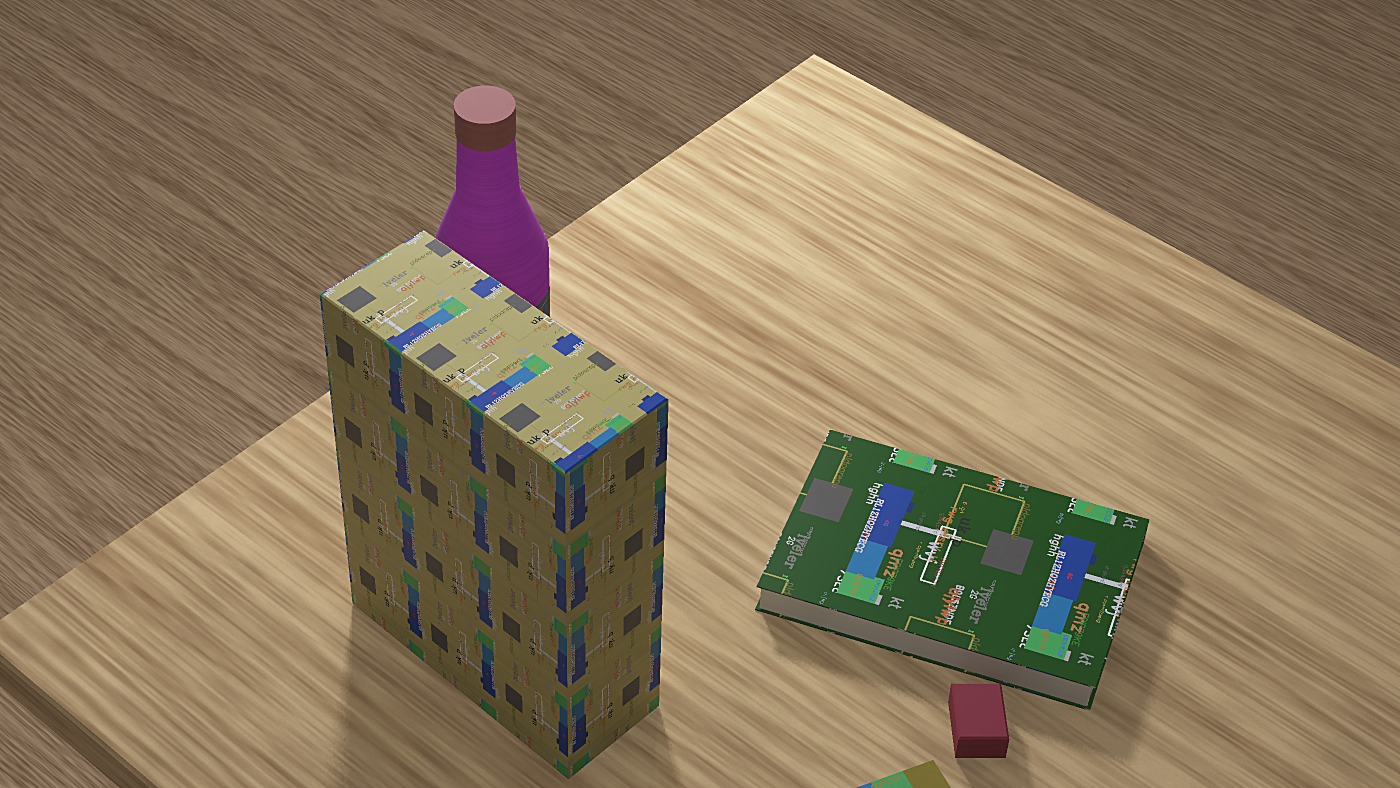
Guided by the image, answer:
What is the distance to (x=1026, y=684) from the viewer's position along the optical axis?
1226mm

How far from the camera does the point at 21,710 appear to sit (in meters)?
2.179

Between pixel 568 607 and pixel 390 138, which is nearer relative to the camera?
pixel 568 607

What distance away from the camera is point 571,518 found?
105.1 centimetres

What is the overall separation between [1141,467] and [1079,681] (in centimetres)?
17.7

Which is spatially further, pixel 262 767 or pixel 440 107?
pixel 440 107

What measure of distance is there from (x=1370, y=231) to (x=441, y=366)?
1859 millimetres

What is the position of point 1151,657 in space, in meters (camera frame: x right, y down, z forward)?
(0.231, 0.135, 1.246)

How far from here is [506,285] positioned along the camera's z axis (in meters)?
1.227

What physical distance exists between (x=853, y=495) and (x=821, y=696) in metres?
0.124

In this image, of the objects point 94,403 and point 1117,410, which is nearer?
point 1117,410

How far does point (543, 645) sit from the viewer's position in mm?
1124

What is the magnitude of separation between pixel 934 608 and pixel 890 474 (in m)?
0.095

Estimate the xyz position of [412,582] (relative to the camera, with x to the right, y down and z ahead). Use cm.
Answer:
(-14.1, 9.2, 119.0)

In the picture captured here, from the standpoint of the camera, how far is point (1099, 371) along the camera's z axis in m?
1.396

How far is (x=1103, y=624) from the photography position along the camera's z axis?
1236 mm

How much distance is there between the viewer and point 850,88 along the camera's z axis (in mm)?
1577
